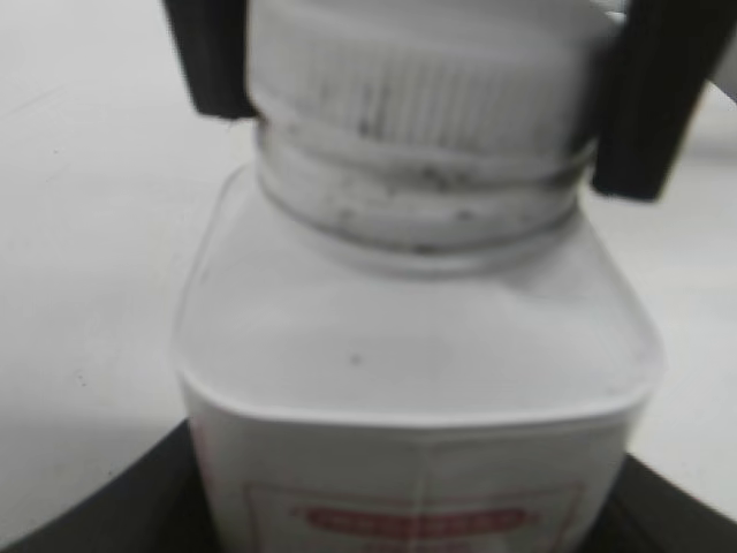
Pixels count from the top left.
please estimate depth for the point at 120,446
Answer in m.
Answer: 0.159 m or so.
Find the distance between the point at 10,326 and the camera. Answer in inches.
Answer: The camera is 7.5 in from the point at 10,326.
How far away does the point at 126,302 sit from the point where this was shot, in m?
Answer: 0.203 m.
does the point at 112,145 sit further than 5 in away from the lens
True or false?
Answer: true
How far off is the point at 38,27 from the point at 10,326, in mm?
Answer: My estimate is 330 mm.
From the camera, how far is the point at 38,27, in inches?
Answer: About 16.7 in from the camera.
